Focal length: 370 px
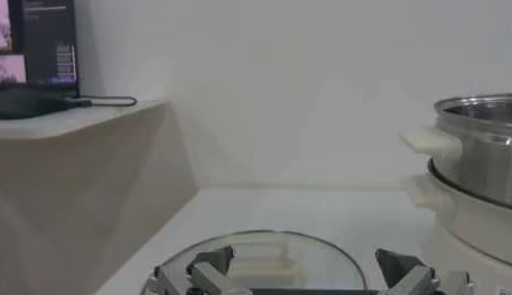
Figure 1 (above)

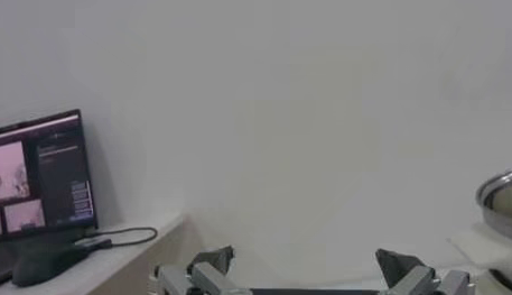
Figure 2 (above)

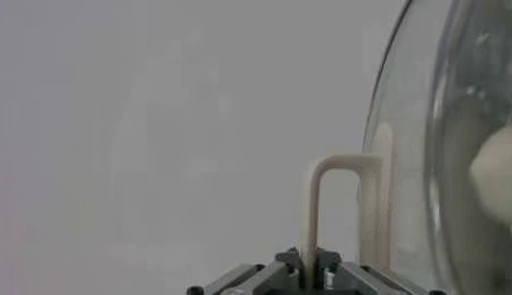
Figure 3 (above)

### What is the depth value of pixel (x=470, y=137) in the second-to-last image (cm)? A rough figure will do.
~63 centimetres.

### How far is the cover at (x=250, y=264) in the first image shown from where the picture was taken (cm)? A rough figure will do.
~45 centimetres.

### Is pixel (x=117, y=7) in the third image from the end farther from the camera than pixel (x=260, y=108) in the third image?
Yes.

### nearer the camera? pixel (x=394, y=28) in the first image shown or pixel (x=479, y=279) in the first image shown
Pixel (x=479, y=279) in the first image shown.

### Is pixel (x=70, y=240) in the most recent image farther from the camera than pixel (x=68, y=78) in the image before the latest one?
No.

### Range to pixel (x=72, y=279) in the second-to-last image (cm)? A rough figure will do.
~50 centimetres.

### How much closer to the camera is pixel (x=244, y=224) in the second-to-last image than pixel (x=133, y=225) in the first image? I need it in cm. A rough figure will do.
16 centimetres.

